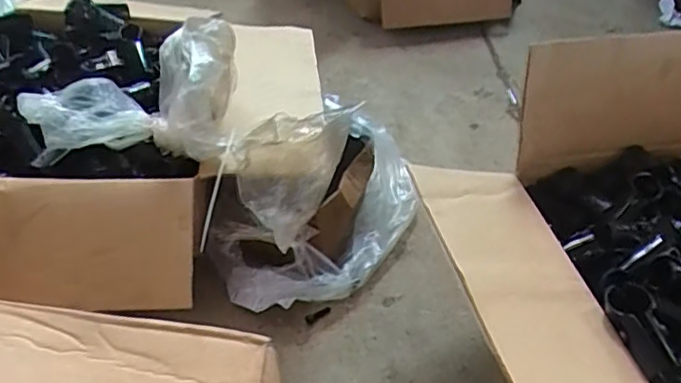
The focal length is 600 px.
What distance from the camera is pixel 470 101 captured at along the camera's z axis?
953 millimetres

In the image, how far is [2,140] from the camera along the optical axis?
68.2 centimetres

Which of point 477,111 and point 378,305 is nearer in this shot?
point 378,305

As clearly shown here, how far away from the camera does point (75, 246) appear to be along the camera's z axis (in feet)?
1.93

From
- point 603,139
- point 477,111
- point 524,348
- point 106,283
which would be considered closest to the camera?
point 524,348

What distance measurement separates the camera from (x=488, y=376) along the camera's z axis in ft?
2.06

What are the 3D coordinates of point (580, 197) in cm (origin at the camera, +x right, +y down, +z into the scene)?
(27.5, 0.7, 68.5)

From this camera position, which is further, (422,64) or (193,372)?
(422,64)

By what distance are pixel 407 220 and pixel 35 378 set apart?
1.445 ft

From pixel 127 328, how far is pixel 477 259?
309mm

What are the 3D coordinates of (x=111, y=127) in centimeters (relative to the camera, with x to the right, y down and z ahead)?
(-24.3, -6.8, 63.6)

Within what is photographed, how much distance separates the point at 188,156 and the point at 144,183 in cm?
5.6

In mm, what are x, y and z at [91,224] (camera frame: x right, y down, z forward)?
(-246, 33, 593)

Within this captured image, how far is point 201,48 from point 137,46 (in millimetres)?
164

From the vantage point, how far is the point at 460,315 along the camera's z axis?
2.215 ft

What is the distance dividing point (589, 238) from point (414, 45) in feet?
1.88

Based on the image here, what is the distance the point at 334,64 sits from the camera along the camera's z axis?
3.133 feet

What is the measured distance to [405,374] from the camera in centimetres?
62.8

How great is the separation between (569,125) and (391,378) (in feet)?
1.08

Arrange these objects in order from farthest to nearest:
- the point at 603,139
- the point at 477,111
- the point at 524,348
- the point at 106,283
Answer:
the point at 477,111, the point at 603,139, the point at 106,283, the point at 524,348

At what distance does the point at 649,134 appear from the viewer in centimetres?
69.1

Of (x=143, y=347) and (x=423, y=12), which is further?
(x=423, y=12)

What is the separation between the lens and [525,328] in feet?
1.61
